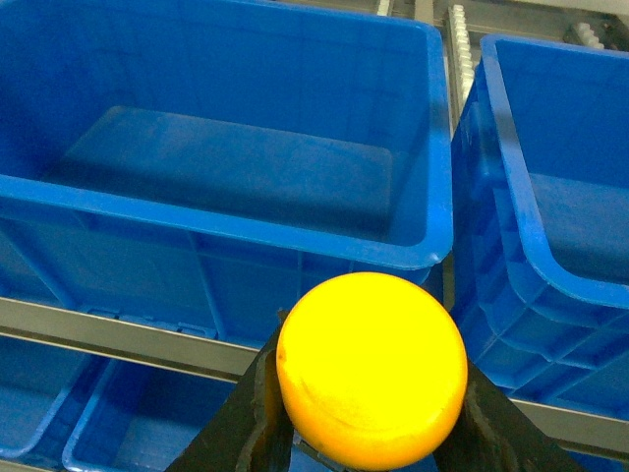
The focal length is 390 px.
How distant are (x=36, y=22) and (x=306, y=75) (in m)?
0.282

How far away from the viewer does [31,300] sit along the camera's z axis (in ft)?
1.095

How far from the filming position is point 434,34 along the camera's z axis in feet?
1.293

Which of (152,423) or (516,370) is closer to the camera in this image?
(516,370)

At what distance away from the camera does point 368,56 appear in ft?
1.408

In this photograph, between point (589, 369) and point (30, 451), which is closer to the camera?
point (589, 369)

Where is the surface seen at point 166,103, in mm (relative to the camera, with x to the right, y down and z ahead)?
(-204, -190, 525)

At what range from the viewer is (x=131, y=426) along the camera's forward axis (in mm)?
752

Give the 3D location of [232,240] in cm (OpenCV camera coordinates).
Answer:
(-4.8, -0.3, 21.8)

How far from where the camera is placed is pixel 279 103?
19.55 inches

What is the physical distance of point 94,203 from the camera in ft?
0.706

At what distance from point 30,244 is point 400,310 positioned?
283 mm

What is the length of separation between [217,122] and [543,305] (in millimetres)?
453

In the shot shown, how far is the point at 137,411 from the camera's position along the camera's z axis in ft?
2.522

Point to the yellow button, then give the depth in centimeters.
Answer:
(372, 369), 6.9 centimeters

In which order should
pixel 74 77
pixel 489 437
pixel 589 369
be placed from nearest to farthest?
pixel 489 437
pixel 589 369
pixel 74 77

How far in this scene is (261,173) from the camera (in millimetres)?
483

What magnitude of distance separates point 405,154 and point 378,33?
0.132 m
